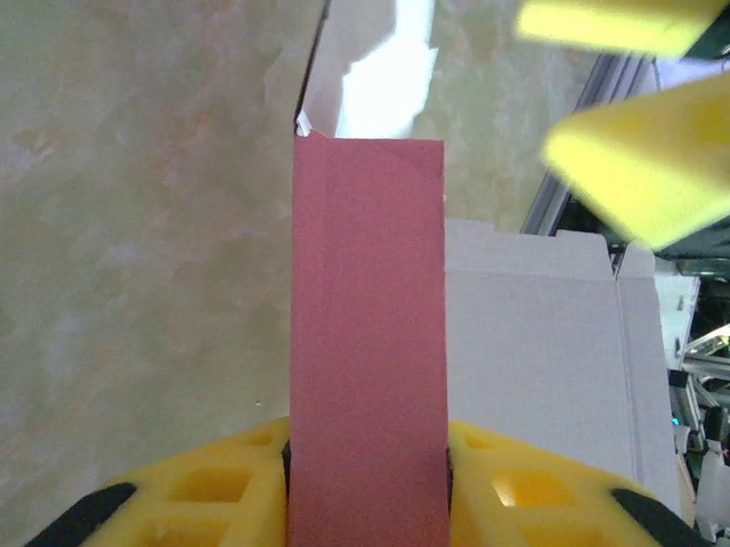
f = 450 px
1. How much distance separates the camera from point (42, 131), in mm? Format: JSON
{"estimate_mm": 137}
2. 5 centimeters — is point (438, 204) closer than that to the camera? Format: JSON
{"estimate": false}
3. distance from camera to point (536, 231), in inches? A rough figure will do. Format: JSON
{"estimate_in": 15}
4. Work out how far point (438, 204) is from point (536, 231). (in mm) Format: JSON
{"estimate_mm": 327}
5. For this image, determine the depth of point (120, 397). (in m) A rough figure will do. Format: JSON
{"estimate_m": 0.16}
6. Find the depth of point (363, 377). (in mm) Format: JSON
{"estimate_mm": 74}
